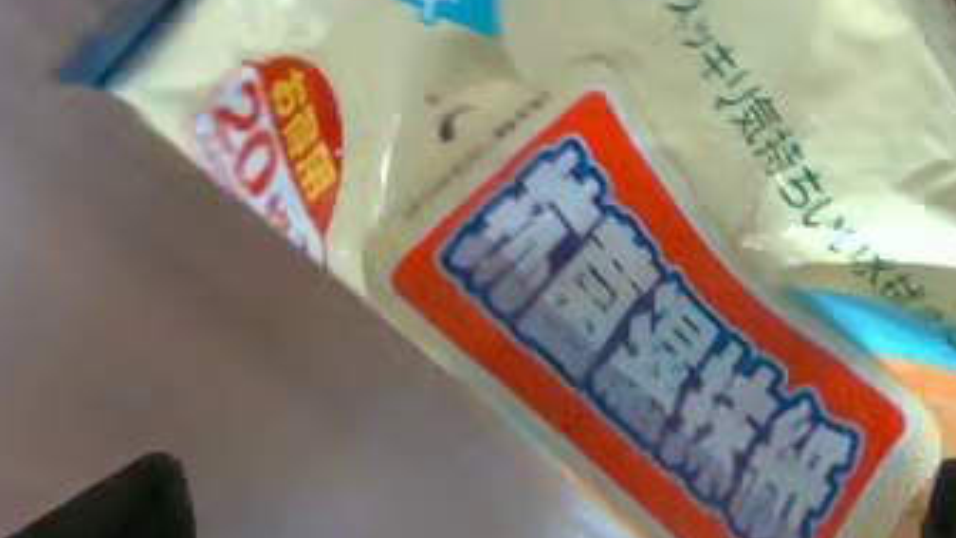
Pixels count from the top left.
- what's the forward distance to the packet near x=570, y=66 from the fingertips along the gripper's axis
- roughly 2.5 in
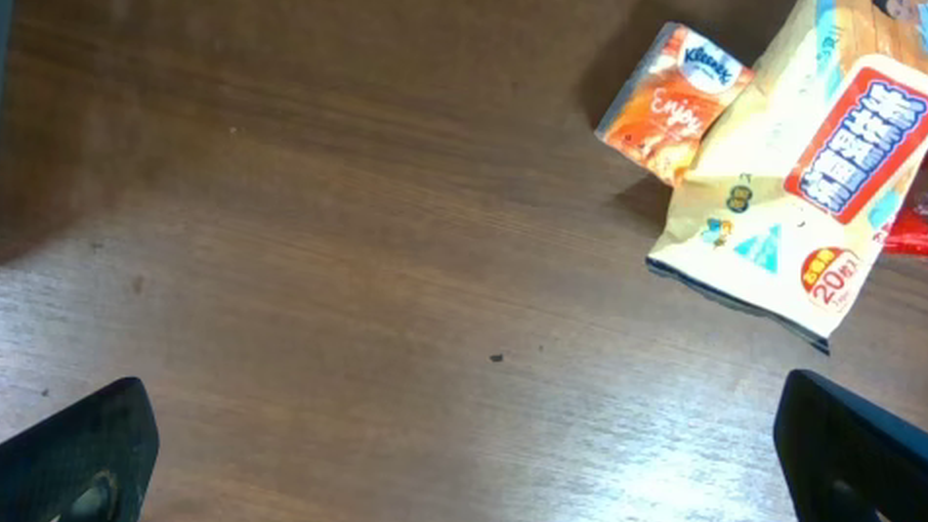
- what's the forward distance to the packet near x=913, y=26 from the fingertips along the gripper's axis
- roughly 9.7 in
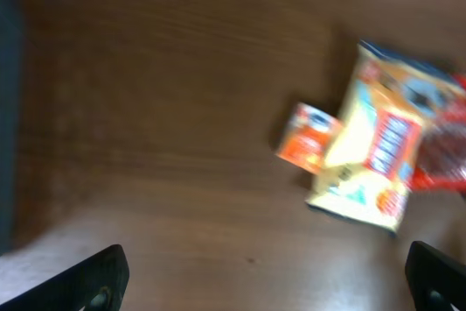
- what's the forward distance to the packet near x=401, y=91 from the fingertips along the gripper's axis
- roughly 10.5 in
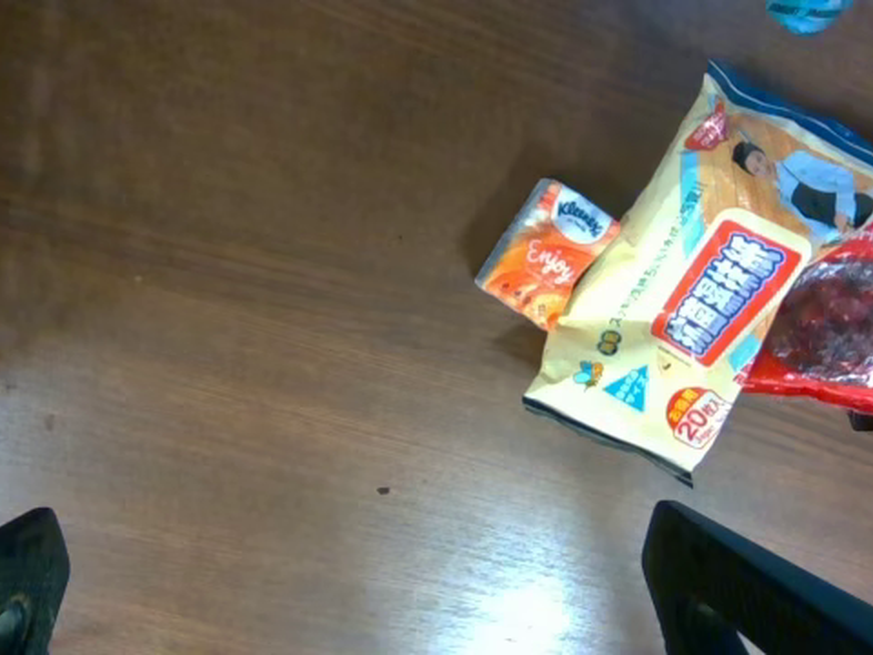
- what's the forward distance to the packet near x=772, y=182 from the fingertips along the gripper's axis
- roughly 9.7 in
